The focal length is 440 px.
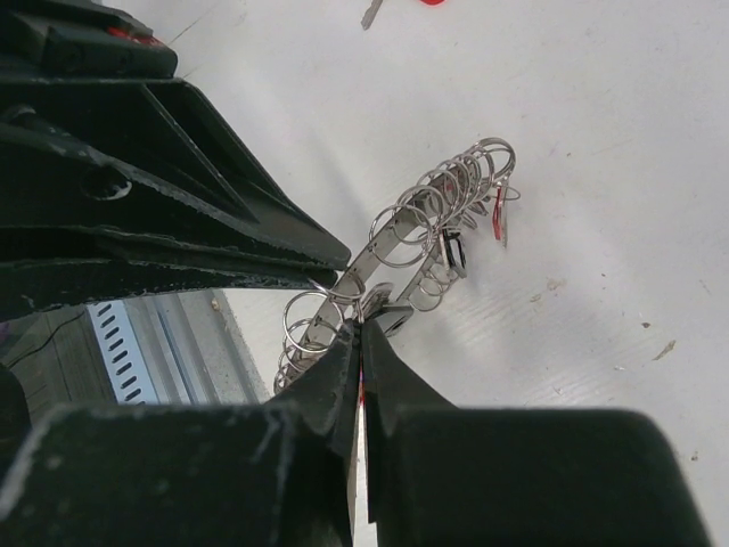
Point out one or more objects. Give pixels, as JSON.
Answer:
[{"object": "keyring", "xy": [387, 242]}, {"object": "silver key blade", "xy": [395, 313]}]

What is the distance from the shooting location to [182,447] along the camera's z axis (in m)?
0.03

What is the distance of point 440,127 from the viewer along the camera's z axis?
30.1 cm

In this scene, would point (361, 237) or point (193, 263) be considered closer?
point (193, 263)

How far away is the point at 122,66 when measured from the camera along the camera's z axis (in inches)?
4.64

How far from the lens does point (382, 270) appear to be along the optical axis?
11.80 inches

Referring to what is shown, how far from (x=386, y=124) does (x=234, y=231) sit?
224 millimetres

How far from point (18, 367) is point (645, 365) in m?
1.55

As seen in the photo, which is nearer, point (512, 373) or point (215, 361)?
point (512, 373)

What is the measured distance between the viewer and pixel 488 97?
29.4 centimetres

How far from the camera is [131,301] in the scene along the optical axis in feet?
1.20

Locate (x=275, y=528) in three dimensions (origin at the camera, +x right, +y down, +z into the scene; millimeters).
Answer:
(-6, 17, 29)

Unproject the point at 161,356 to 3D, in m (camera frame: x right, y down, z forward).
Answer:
(-0.163, 0.063, 0.350)

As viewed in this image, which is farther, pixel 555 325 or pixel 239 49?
pixel 239 49

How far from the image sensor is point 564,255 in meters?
0.27

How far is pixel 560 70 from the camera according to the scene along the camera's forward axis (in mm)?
281

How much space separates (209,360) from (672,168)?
0.33m

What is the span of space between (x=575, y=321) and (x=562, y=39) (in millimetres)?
182
